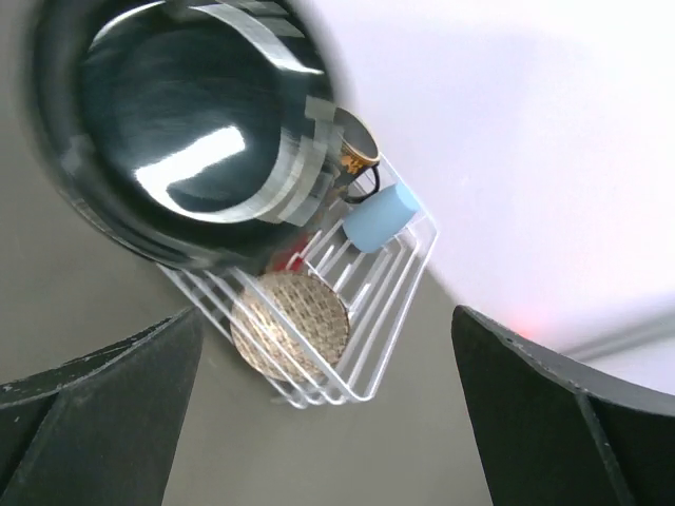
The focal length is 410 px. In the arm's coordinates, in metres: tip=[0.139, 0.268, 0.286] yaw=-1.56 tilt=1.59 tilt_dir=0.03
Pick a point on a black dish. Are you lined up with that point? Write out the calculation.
Black dish: at (179, 138)
Going straight down, the gripper lands at: (77, 465)
Error right in the image ~ -0.064 m (measured parallel to the ground, though from here the point appears right of the landing spot)
Error up in the image ~ 0.078 m
Image right, in the arm's axes = (cos(yaw), sin(yaw)) = (cos(-1.56), sin(-1.56)) = (0.011, -1.000)
Image up, in the arm's axes = (-sin(yaw), cos(yaw)) = (1.000, 0.011)
Move = error right * image right + error up * image up = -0.064 * (0.011, -1.000) + 0.078 * (1.000, 0.011) = (0.077, 0.065) m
Goal = tip + move = (0.139, 0.268) + (0.077, 0.065) = (0.216, 0.333) m
Length of the move = sqrt(0.077**2 + 0.065**2) = 0.101 m
Lined up (within 0.02 m)? 0.101 >= 0.02, so no
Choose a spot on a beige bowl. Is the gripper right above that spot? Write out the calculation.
Beige bowl: at (319, 308)
Going straight down, the gripper lands at: (77, 465)
Error right in the image ~ 0.134 m
Error up in the image ~ 0.146 m
Image right, in the arm's axes = (cos(yaw), sin(yaw)) = (cos(-1.56), sin(-1.56)) = (0.011, -1.000)
Image up, in the arm's axes = (-sin(yaw), cos(yaw)) = (1.000, 0.011)
Move = error right * image right + error up * image up = 0.134 * (0.011, -1.000) + 0.146 * (1.000, 0.011) = (0.147, -0.132) m
Goal = tip + move = (0.139, 0.268) + (0.147, -0.132) = (0.286, 0.136) m
Length of the move = sqrt(0.147**2 + (-0.132)**2) = 0.198 m
Lined up (within 0.02 m)? 0.198 >= 0.02, so no
